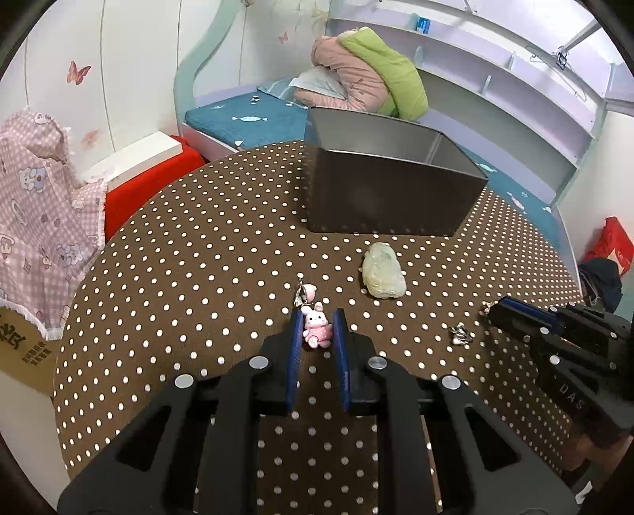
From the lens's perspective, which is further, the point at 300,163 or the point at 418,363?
the point at 300,163

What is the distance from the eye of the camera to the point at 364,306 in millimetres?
150

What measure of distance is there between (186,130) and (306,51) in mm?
1054

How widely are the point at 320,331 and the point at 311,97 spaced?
1.316 m

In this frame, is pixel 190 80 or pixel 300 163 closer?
pixel 300 163

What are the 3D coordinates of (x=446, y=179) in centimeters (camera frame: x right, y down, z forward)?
(9.4, -5.5, 15.4)

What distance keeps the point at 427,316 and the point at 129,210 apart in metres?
1.091

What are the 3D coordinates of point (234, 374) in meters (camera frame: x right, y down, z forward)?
(-0.025, 0.036, 0.064)

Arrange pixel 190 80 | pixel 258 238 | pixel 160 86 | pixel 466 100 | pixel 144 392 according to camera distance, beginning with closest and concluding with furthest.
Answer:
pixel 144 392 < pixel 258 238 < pixel 160 86 < pixel 190 80 < pixel 466 100

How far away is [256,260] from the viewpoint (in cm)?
16.0

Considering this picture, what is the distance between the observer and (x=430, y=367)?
0.414ft

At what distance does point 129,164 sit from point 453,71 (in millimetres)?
1777

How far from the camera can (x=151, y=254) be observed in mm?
149

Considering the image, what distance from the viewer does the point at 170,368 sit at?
10.5cm

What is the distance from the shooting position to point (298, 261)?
6.49 inches

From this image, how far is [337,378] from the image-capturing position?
118 millimetres

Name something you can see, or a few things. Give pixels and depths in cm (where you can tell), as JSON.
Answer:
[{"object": "dark metal box", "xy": [388, 186], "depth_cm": 15.7}, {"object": "pale green jade pendant", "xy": [383, 270], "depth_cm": 15.8}, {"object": "brown dotted tablecloth", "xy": [198, 254], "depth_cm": 15.6}, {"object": "pink bunny charm", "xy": [316, 330], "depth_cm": 12.9}, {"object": "pink checked cloth", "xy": [36, 198]}]

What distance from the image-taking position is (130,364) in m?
0.099
